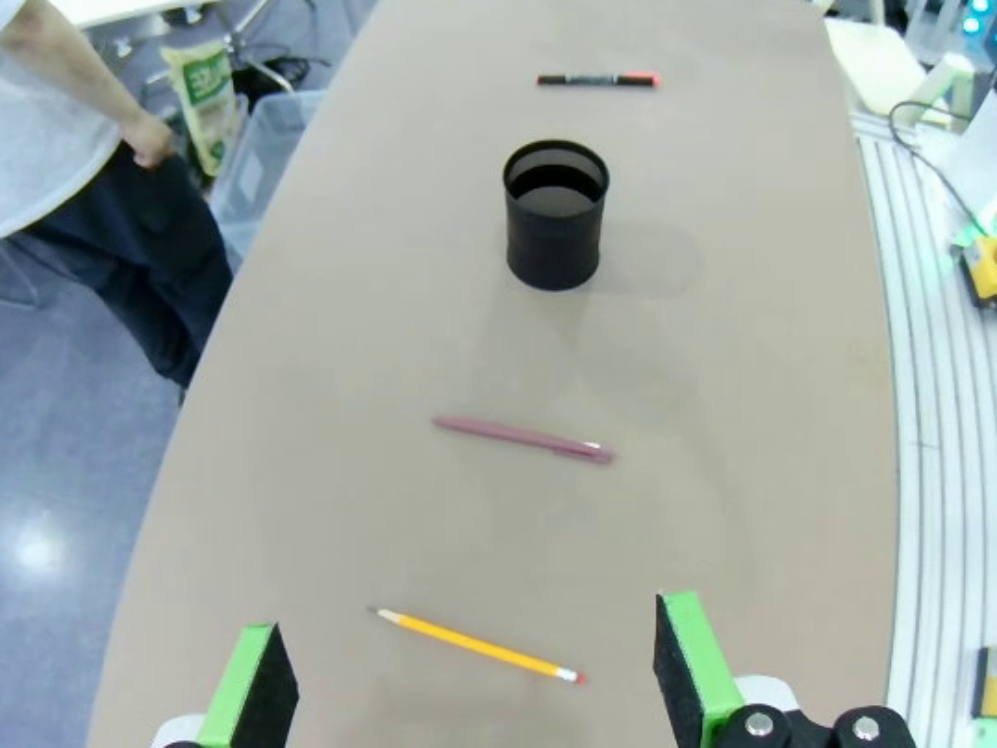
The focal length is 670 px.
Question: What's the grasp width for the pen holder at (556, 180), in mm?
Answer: 71 mm.

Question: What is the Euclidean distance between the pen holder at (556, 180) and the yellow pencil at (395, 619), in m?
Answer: 0.370 m.

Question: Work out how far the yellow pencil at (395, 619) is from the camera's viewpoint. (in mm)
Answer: 467 mm.

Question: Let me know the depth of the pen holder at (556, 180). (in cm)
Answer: 52.5 cm.

